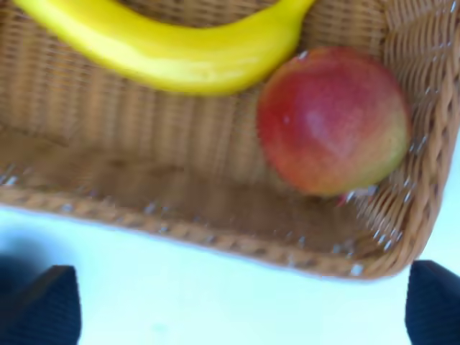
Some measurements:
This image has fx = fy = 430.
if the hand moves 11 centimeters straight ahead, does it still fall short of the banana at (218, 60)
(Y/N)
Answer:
Y.
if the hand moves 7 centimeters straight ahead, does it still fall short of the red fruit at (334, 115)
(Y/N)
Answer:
Y.
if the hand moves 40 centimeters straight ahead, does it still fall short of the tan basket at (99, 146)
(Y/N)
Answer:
N.
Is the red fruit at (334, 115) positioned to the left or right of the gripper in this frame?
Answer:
Right.
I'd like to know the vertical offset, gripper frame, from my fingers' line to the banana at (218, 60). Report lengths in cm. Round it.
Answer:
Up by 4 centimeters.
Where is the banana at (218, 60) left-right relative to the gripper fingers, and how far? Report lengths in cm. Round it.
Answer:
Left by 1 centimeter.
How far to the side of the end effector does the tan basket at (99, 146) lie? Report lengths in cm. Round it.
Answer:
Left by 9 centimeters.
